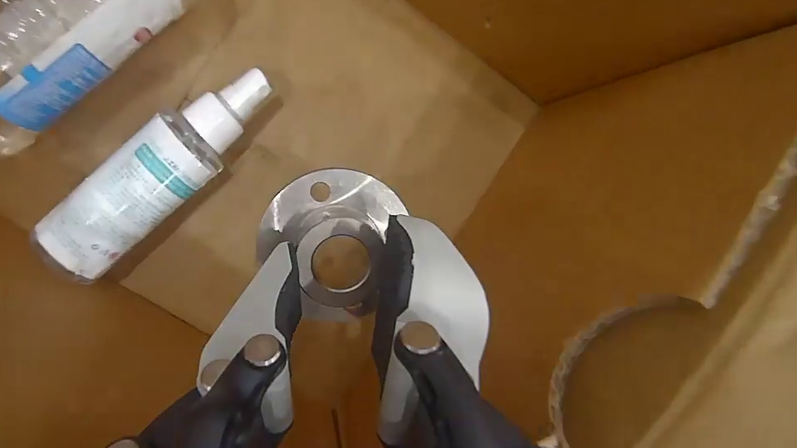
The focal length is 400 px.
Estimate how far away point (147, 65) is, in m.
0.21
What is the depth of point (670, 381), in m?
0.10
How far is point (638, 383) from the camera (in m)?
0.10
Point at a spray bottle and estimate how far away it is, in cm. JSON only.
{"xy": [136, 184], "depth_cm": 18.9}
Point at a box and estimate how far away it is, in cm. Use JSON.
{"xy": [656, 78], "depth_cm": 14.5}
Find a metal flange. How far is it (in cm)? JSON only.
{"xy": [360, 197], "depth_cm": 13.3}
